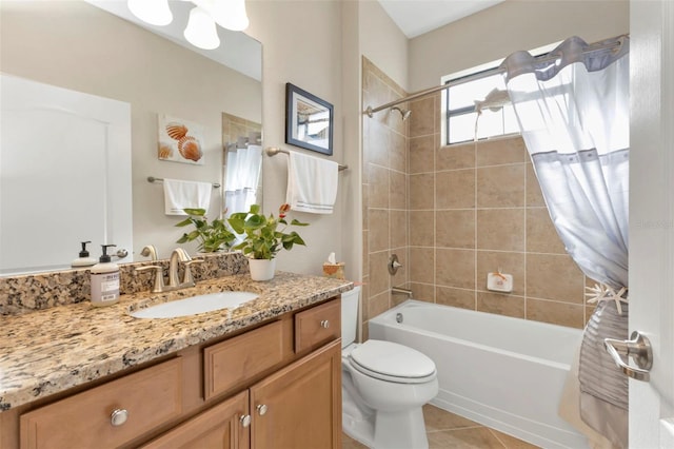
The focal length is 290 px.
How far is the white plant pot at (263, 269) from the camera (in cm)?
119.6
